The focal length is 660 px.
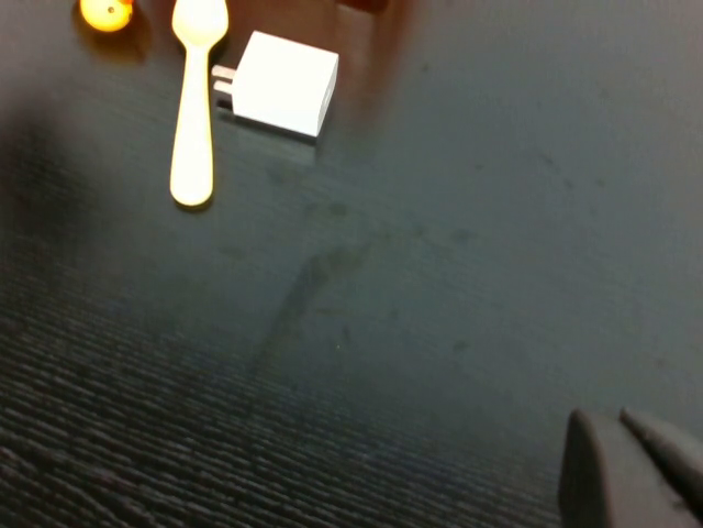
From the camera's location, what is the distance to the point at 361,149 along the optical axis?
0.413 m

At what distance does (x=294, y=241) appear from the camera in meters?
0.378

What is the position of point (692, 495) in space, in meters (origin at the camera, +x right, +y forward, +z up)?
(0.046, 0.091, -0.029)

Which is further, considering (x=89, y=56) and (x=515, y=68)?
(x=515, y=68)

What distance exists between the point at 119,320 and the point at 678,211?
343 mm

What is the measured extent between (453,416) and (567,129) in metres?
0.216

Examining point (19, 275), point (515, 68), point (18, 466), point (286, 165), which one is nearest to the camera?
point (18, 466)

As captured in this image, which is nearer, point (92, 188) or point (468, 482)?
point (468, 482)

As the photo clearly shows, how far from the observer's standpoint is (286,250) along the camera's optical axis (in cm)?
37.5

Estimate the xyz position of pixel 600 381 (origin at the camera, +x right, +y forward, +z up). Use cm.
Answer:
(13.7, 36.7, -5.6)

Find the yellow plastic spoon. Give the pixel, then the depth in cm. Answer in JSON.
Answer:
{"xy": [193, 98], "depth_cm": 39.8}

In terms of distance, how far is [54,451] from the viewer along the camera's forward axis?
1.025 feet

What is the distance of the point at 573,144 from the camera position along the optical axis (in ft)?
1.440

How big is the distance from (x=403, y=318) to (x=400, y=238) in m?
0.051

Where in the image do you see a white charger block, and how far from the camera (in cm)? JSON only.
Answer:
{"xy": [285, 85], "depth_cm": 39.0}

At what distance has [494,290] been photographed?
1.255ft

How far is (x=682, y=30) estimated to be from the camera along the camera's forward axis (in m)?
0.504

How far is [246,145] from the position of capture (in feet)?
1.317

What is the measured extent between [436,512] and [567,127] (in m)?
0.265
